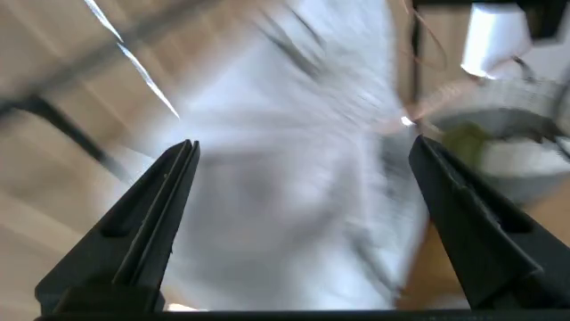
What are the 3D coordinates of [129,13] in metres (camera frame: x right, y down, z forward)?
(-0.304, -0.293, 0.577)

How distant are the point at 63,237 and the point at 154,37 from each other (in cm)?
55.4

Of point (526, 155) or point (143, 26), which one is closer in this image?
point (143, 26)

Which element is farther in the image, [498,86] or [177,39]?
[498,86]

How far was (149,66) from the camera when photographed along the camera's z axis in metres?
0.637

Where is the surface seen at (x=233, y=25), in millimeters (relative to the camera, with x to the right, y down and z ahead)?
(-119, -335, 720)

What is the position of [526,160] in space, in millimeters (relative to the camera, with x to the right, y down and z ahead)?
(729, 2, 853)

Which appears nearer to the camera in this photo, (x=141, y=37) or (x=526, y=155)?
(x=141, y=37)

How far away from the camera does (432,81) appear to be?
1.269 m

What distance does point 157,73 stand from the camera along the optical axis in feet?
2.147

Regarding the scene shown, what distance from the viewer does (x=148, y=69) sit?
64.0cm

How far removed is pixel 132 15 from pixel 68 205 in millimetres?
475

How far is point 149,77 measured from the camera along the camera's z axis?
646 millimetres

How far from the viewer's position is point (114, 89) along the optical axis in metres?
0.638

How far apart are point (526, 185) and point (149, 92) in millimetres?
1154

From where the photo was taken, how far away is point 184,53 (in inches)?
26.59

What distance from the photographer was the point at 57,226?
715mm

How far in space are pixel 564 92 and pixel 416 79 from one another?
0.465 meters

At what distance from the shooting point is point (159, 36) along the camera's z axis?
2.039 ft

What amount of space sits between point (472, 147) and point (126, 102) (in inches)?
37.66

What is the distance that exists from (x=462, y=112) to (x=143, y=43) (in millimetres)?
1056
